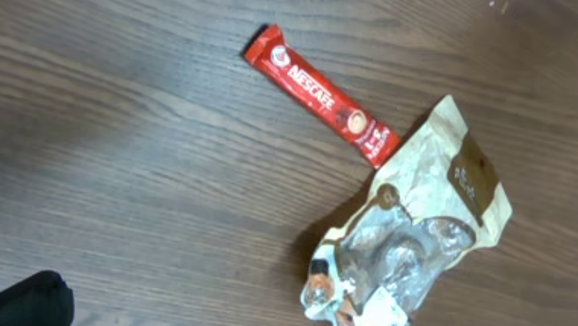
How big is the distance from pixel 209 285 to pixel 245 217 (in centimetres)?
5.9

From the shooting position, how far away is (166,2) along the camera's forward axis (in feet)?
1.103

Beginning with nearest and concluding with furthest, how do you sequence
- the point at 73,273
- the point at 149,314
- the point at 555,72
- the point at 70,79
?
the point at 70,79, the point at 73,273, the point at 149,314, the point at 555,72

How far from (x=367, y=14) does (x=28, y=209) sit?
28.3 cm

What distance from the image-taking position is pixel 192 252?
1.249 feet

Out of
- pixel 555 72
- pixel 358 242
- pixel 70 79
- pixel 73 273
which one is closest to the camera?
pixel 70 79

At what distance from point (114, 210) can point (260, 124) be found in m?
0.119

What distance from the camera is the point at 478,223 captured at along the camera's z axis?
1.457 ft

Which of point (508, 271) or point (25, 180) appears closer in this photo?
point (25, 180)

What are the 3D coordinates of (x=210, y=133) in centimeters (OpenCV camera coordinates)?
(-5.7, -2.2, 36.6)

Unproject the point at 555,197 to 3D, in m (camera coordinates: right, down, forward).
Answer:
(0.291, 0.038, 0.521)

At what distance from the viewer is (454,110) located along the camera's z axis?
442 mm

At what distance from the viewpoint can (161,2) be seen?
1.099ft

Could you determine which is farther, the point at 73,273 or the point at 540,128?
the point at 540,128

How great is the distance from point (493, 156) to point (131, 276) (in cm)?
34.3

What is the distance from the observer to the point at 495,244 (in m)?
0.499

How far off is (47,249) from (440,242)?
30.9cm

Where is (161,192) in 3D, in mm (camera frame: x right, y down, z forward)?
(-90, 20, 362)

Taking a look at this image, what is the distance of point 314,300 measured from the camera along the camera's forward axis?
39.7 cm

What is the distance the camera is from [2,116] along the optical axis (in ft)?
1.037

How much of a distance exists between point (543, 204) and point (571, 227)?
5.7 centimetres

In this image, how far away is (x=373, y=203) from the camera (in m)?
0.419

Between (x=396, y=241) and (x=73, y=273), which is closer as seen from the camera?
(x=73, y=273)
